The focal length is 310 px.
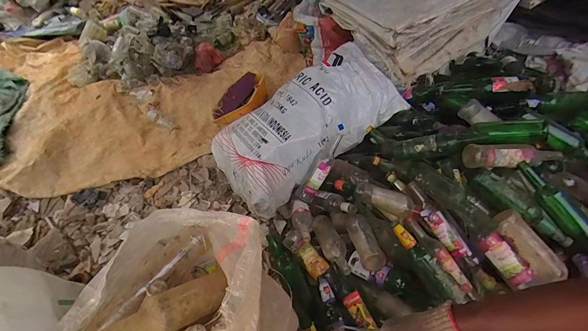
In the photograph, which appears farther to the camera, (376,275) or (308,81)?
(308,81)

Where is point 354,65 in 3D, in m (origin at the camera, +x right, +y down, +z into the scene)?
(0.225, -0.374, 1.147)

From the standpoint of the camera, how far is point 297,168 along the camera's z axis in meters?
1.097

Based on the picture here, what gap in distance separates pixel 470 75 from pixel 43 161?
1812 mm

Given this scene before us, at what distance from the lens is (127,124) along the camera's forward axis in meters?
1.489

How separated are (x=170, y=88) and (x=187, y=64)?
0.170 meters

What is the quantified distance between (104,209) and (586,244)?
1587 mm

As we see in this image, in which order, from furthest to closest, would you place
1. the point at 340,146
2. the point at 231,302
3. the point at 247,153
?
1. the point at 340,146
2. the point at 247,153
3. the point at 231,302

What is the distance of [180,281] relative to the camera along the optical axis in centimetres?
53.0

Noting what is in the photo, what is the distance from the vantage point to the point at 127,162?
52.61 inches

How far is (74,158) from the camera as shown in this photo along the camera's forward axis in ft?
4.457

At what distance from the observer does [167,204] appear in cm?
125.0

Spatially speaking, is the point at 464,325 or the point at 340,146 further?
the point at 340,146

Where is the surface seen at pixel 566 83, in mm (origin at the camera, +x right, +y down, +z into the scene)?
(1194, -358, 1338)

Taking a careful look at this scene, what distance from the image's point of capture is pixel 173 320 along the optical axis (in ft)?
1.408

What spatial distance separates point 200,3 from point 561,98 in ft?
6.676

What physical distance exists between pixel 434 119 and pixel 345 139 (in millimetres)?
318

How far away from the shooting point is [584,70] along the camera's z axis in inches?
51.10

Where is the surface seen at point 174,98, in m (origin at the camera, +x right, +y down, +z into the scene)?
(-0.616, -0.345, 1.577)

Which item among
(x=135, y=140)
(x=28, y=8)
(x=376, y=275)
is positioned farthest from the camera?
(x=28, y=8)

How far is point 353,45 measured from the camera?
3.990ft

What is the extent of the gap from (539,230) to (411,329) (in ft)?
1.935
